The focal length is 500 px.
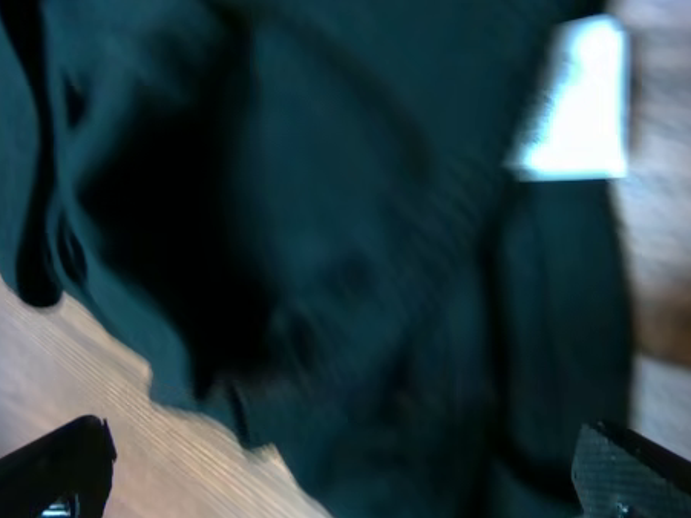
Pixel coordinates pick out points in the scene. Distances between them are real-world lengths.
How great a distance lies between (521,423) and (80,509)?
0.098 m

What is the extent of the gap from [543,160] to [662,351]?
0.049 m

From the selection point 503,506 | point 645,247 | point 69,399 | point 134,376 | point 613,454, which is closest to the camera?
point 613,454

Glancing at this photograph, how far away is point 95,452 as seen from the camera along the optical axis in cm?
8.9

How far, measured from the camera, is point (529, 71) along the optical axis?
96 millimetres

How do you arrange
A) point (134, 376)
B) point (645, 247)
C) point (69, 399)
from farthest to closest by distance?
point (69, 399) > point (134, 376) > point (645, 247)

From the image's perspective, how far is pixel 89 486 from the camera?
87mm

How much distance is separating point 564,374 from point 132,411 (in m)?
0.215

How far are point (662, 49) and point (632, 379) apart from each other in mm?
69

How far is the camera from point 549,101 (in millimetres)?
97

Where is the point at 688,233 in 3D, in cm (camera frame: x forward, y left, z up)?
(9.9, -6.8, 0.5)

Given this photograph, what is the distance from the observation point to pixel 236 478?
21.2 cm

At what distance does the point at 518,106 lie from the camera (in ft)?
0.321

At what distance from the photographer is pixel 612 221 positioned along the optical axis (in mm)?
105

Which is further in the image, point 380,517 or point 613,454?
point 380,517

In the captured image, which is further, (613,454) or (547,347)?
(547,347)

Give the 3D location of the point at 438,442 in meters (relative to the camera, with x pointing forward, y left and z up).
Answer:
(0.125, -0.024, -0.046)

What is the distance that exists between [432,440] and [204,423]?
0.125m

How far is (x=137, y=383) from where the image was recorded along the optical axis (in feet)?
0.788

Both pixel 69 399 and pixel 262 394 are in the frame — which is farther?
pixel 69 399

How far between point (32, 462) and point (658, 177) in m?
0.121

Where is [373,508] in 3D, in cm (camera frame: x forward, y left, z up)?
(13.0, -0.7, -6.6)

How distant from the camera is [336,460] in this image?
135mm
